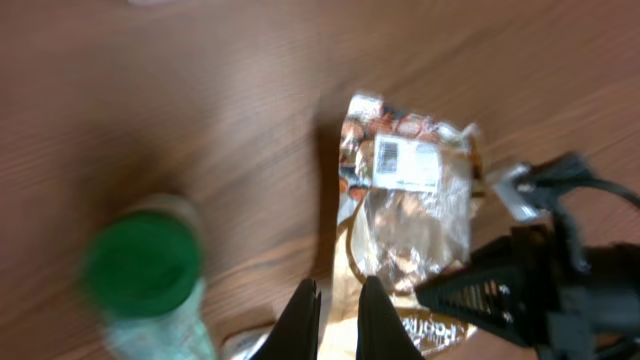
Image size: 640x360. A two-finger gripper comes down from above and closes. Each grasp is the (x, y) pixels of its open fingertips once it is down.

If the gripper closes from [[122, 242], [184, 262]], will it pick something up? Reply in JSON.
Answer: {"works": false, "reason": "too_narrow"}

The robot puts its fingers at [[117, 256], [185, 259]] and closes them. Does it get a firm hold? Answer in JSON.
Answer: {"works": false, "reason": "too_narrow"}

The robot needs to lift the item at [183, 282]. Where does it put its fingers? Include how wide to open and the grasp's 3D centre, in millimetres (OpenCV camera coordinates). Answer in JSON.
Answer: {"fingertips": [[86, 227], [214, 274]], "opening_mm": 84, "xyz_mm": [-109, 47, 212]}

